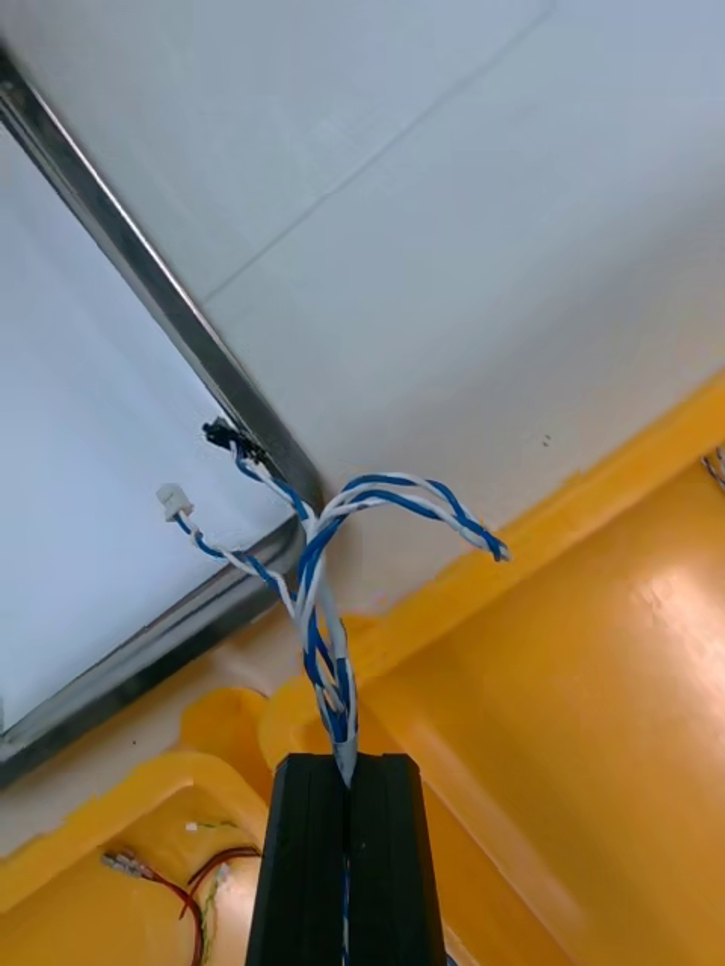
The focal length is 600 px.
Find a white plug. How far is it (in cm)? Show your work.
Position in the image: (172, 498)
Opposite edges: (169, 484), (179, 511)
Size in pixels = √((179 - 169)² + (511 - 484)²) = 29 px
Actual size ≈ 1.3 cm
Distance = focal length × actual size / size in pixels = 600 × 1.3 / 29 = 26.9 cm
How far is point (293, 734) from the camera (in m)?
0.219
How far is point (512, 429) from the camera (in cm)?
26.0
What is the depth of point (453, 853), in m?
0.271
